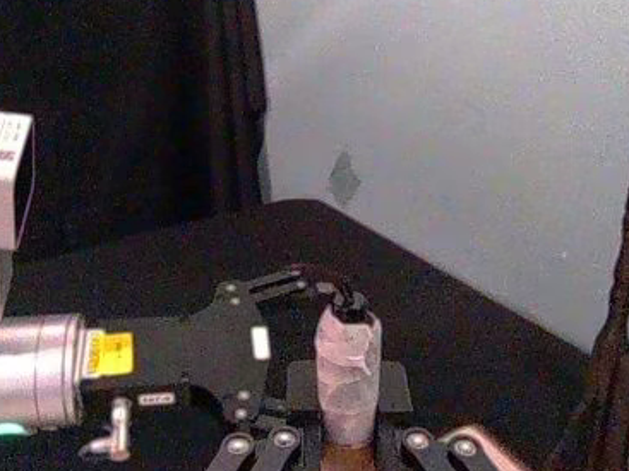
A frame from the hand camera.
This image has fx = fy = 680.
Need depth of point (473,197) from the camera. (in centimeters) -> 65.0 cm
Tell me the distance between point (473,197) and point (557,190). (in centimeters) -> 10.3 cm
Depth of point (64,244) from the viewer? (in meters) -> 0.969 m
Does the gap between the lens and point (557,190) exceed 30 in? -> no
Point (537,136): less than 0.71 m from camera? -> yes
